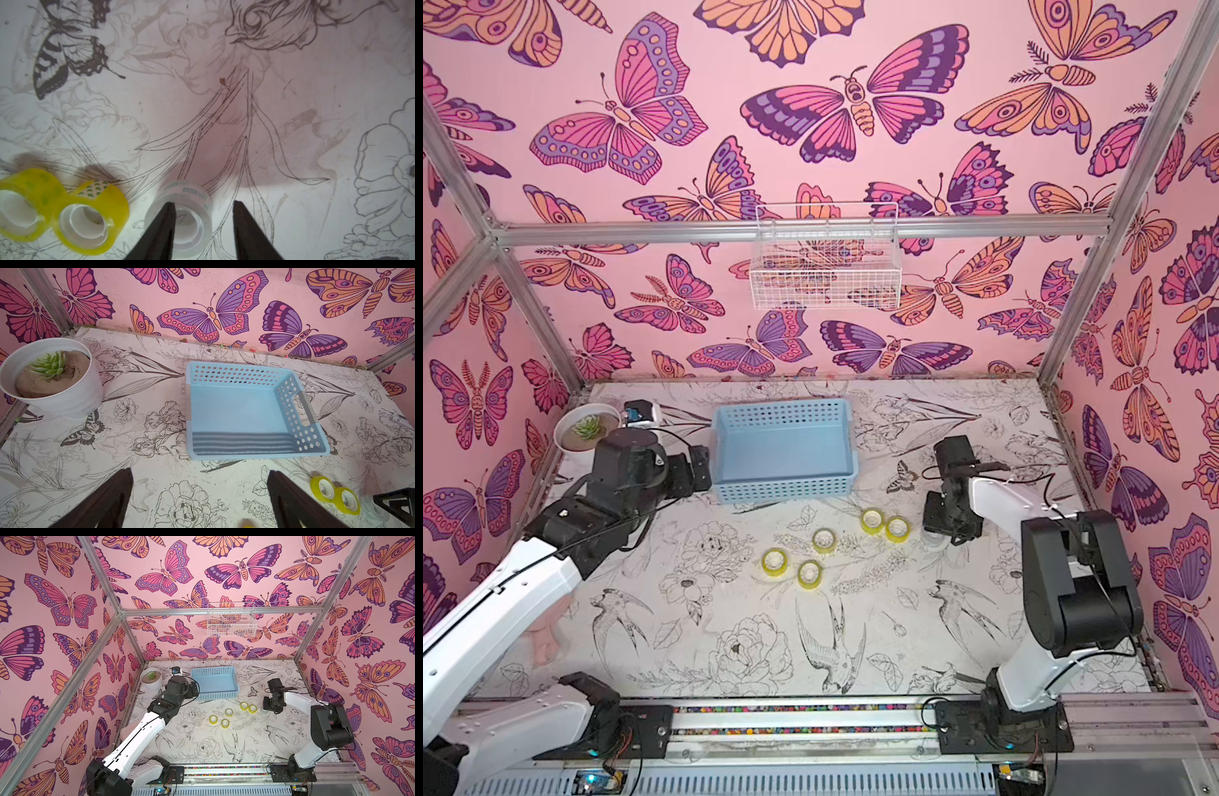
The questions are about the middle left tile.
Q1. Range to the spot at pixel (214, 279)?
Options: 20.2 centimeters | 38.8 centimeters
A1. 38.8 centimeters

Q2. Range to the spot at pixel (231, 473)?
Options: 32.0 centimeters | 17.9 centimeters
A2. 32.0 centimeters

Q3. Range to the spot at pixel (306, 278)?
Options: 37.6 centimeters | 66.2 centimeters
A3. 37.6 centimeters

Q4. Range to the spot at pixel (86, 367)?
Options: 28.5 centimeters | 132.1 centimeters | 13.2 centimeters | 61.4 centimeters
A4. 28.5 centimeters

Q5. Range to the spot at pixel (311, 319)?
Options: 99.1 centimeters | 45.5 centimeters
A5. 45.5 centimeters

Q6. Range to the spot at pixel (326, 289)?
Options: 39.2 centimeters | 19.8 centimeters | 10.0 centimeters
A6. 39.2 centimeters

